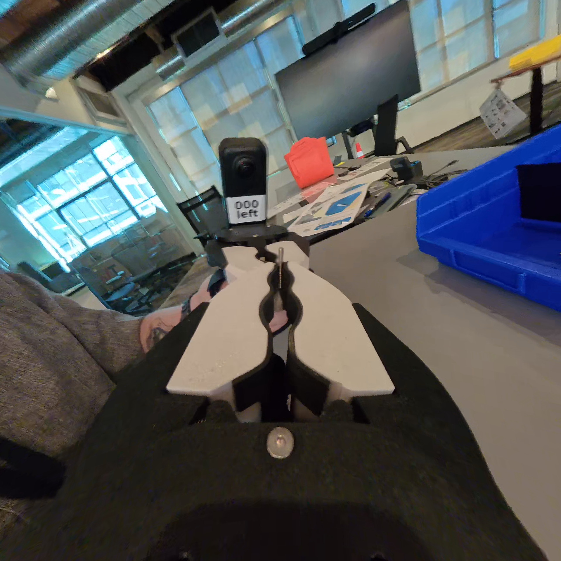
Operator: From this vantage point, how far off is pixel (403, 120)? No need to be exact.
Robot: Depth: 441 cm.
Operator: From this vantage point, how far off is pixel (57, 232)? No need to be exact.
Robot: Depth: 423 cm.
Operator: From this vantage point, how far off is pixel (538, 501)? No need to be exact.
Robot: Depth: 13 cm.
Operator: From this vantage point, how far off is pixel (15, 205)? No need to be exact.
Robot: Depth: 388 cm.
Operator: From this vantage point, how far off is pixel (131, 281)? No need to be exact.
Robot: Depth: 387 cm.
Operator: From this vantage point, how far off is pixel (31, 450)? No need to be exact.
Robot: Depth: 23 cm.
